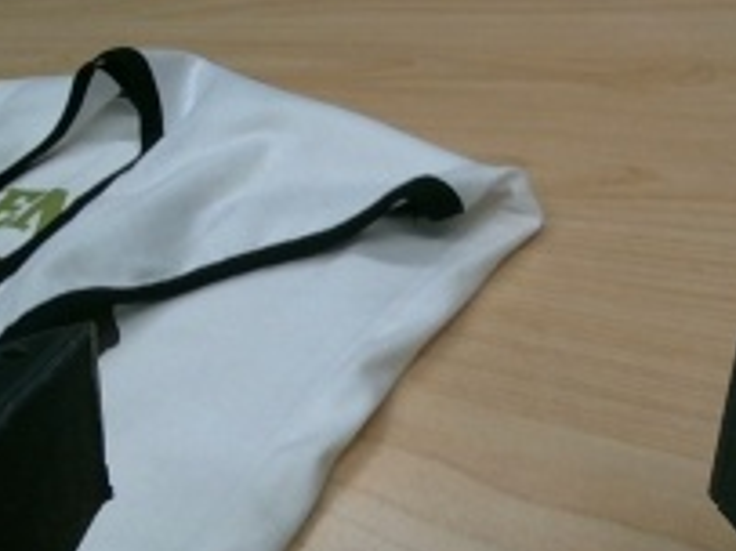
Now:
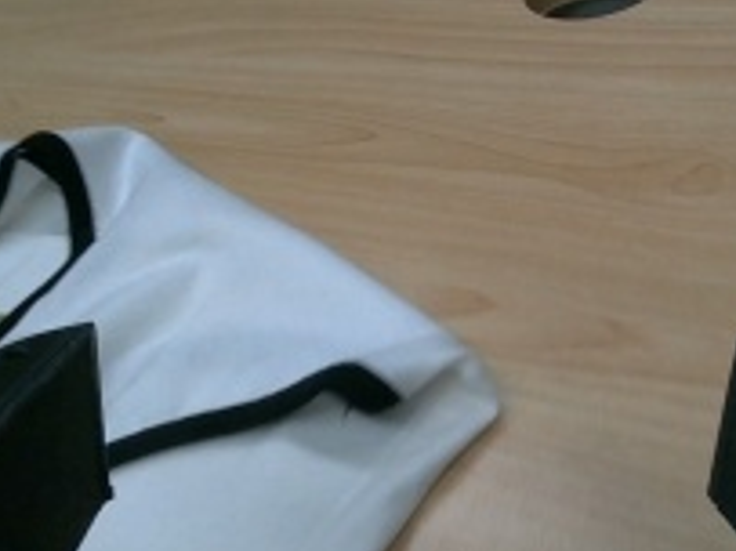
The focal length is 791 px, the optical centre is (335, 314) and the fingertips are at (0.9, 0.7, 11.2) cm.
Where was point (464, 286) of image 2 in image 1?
[503, 153]
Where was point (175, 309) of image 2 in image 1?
[247, 174]
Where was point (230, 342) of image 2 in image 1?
[300, 195]
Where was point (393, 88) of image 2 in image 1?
[424, 31]
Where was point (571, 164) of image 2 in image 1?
[586, 71]
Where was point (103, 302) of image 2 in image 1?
[178, 172]
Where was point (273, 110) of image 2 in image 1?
[316, 50]
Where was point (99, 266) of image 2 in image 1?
[173, 148]
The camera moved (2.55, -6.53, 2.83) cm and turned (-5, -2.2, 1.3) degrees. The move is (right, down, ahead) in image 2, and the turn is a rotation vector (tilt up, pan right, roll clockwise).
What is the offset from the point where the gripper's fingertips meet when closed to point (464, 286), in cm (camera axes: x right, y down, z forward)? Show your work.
Same point in image 1: (503, 153)
Lens distortion: small
Without the rotation = (503, 153) rotated by (5, 2.2, -1.3) degrees = (535, 74)
Parallax in y = 74 − 286 = -212 px
Pixels from centre = 74 − 314 = -240 px
Depth = (focal length × move down − pixels from centre × move ahead) / parallax = (791 × (-6.53) − (-240) × 2.83) / (-212) = (-5165.23 − (-679.2)) / (-212) = -4486.03 / (-212) = 21.2 cm
Right of the camera = (x − centre x) × depth / focal length = (464 − 335) × 21.2 / 791 = 3.5 cm
Down from the camera = (y − centre y) × depth / focal length = (286 − 314) × 21.2 / 791 = -0.8 cm
From the fingertips = (right, down, depth) − fingertips = (3.5, -0.8, 21.2) − (0.9, 0.7, 11.2) = (2.6, -1.5, 10.0) cm
Between the fingers? no
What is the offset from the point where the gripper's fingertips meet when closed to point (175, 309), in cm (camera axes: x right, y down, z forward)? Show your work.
Same point in image 1: (247, 174)
Lens distortion: small
Without the rotation = (247, 174) rotated by (5, 2.2, -1.3) degrees = (272, 104)
Parallax in y = 104 − 309 = -205 px
Pixels from centre = 104 − 314 = -210 px
Depth = (focal length × move down − pixels from centre × move ahead) / parallax = (791 × (-6.53) − (-210) × 2.83) / (-205) = (-5165.23 − (-594.3)) / (-205) = -4570.93 / (-205) = 22.3 cm
Right of the camera = (x − centre x) × depth / focal length = (175 − 335) × 22.3 / 791 = -4.5 cm
Down from the camera = (y − centre y) × depth / focal length = (309 − 314) × 22.3 / 791 = -0.1 cm
From the fingertips = (right, down, depth) − fingertips = (-4.5, -0.1, 22.3) − (0.9, 0.7, 11.2) = (-5.4, -0.8, 11.1) cm
Between the fingers? no
